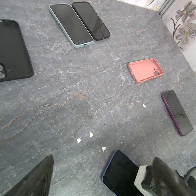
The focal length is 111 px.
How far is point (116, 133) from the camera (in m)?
0.28
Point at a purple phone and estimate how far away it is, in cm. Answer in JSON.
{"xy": [176, 112], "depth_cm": 38.7}
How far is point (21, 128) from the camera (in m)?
0.21
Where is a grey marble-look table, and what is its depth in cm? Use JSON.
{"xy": [61, 103], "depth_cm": 25.0}
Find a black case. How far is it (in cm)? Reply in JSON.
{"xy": [5, 50], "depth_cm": 24.2}
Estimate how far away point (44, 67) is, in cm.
26.5
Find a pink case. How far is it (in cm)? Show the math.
Location: (145, 70)
Opposite edges: (141, 60), (149, 80)
Span in the image = √((149 − 141)² + (80 − 60)²) = 22 px
Real span ≈ 7.7 cm
Distance from the camera = focal length × real span ÷ span in the image = 111 × 7.7 ÷ 22 = 38.9 cm
